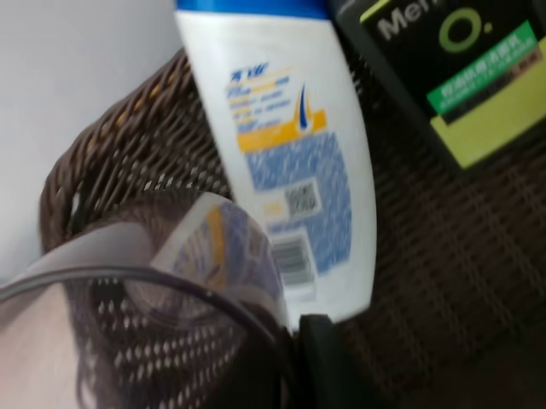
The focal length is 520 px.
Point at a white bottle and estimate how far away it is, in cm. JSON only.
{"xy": [268, 60], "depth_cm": 18.9}
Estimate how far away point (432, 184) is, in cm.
25.6
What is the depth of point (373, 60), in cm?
19.3
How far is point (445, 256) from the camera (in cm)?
24.9
